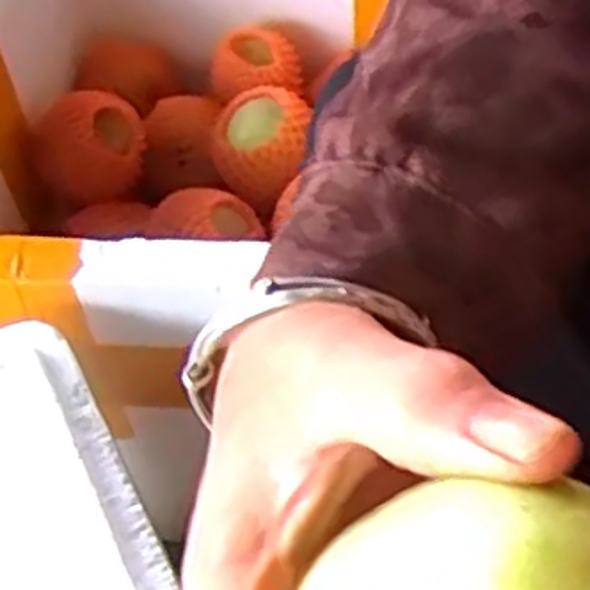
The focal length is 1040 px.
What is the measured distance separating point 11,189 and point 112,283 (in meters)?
0.199

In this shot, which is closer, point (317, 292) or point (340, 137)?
point (317, 292)

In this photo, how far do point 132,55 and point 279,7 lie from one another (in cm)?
13.0

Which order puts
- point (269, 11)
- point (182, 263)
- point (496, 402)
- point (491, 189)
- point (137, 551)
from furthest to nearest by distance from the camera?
point (269, 11) → point (182, 263) → point (137, 551) → point (491, 189) → point (496, 402)

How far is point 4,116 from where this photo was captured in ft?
2.376

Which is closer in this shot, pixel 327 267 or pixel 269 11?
pixel 327 267

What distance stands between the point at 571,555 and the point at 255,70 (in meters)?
0.716

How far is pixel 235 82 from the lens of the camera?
0.820m

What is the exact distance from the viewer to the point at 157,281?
55.7cm

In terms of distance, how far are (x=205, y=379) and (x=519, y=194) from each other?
99 millimetres

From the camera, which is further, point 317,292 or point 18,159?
point 18,159

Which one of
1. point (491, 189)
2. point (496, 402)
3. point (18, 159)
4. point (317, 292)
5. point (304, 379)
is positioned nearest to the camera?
point (496, 402)

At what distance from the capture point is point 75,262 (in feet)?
1.831

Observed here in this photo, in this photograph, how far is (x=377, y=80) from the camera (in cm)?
29.6

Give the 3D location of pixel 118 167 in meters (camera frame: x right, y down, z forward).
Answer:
(-0.130, -0.093, 0.777)

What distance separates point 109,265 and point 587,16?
32.0cm

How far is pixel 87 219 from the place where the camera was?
2.549 ft

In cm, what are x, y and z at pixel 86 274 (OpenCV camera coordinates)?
(-11.0, -1.1, 55.5)

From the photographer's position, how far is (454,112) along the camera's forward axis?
0.287m

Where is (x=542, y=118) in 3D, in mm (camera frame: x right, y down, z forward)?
(70, -50, 294)

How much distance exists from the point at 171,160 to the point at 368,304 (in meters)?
0.575

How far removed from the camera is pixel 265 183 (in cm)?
77.2

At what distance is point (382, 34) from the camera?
1.035 feet
